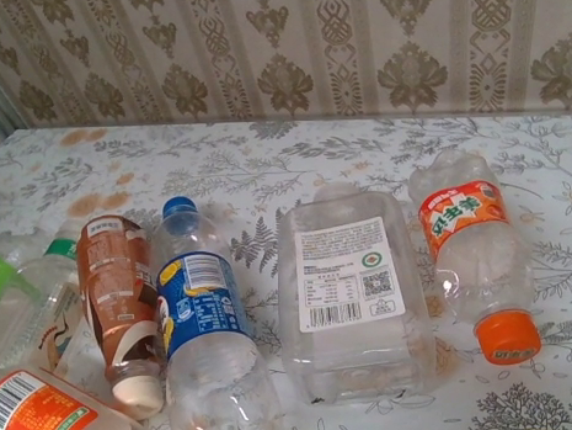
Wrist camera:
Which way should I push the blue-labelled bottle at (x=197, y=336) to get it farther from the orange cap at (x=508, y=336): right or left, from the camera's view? left
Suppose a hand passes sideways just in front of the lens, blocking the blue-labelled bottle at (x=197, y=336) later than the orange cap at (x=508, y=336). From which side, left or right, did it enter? right
